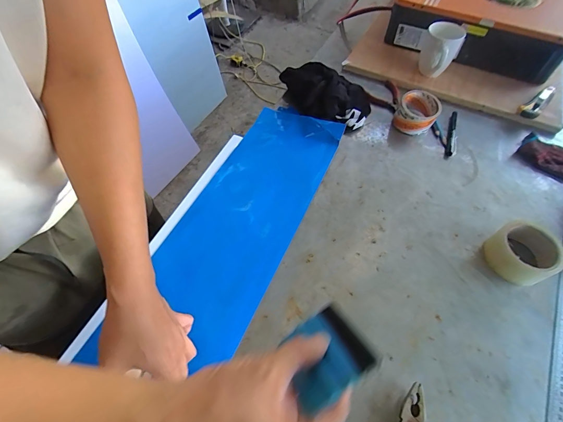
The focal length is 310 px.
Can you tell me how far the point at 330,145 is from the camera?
2.170 ft

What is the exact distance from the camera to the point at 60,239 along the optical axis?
480mm

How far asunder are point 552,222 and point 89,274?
87.4 centimetres

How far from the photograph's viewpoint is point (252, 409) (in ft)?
0.719

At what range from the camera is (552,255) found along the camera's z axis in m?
0.487

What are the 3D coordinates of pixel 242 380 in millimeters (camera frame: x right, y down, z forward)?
(-29, 126, 228)

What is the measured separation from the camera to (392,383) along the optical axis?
1.377 feet

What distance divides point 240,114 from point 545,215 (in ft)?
5.194

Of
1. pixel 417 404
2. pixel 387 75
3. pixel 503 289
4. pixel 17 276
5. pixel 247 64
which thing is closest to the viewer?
pixel 417 404

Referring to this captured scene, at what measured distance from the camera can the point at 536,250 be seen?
50.5 centimetres

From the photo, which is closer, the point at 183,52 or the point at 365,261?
the point at 365,261

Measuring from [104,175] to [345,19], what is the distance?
3.058 feet

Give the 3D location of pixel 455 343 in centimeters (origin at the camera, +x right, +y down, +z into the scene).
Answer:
(25.3, 19.3, 44.7)

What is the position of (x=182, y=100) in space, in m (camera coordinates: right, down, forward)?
(-0.533, -0.595, 1.650)

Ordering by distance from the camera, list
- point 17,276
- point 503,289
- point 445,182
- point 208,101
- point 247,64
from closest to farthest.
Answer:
point 17,276, point 503,289, point 445,182, point 208,101, point 247,64

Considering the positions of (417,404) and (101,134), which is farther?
(417,404)

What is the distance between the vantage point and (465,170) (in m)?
0.629

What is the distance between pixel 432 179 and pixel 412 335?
0.318m

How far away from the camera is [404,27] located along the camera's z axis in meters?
0.788

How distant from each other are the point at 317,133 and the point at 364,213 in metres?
0.219

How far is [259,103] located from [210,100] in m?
0.309

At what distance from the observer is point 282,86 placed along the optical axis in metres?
1.964
